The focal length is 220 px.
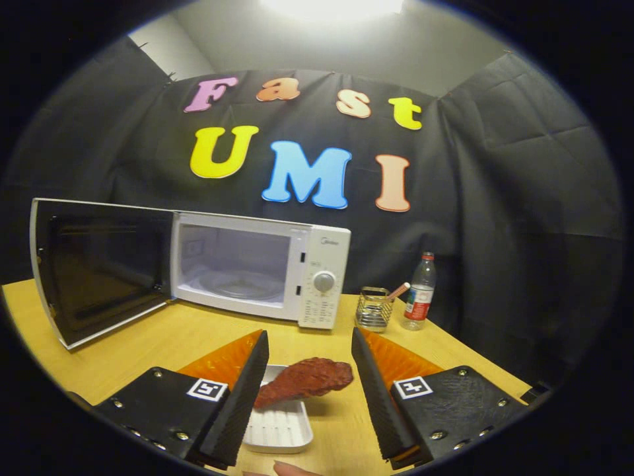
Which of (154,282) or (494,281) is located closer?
(154,282)

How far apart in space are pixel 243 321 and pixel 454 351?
43.0 centimetres

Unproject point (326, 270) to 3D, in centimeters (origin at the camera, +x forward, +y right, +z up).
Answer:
(39.2, 1.8, -6.7)

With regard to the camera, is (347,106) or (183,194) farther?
(347,106)

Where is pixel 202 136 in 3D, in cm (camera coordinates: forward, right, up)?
(80.7, -53.0, 55.3)

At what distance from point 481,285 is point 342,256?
1.854 feet

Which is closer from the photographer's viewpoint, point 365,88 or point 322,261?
point 322,261

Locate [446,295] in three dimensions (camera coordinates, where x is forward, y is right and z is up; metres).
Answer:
(0.752, 0.536, -0.264)

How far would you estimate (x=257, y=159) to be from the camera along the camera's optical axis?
2.689 feet

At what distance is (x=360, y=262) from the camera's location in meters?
0.819

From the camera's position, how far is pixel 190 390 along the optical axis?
50 millimetres

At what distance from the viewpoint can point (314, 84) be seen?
0.873m

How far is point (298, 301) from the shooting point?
0.397m

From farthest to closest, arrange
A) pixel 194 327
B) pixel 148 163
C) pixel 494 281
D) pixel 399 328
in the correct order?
1. pixel 148 163
2. pixel 494 281
3. pixel 399 328
4. pixel 194 327

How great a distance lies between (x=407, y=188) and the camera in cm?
85.7

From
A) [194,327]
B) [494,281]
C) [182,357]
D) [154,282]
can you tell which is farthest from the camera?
[494,281]

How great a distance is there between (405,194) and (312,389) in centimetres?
88.5

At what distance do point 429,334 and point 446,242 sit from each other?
1.730 feet

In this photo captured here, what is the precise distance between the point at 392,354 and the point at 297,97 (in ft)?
3.825

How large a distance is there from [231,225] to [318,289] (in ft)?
0.704

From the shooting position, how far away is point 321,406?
0.174 metres

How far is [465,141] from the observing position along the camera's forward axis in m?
0.738

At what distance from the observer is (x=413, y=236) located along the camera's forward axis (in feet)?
2.697
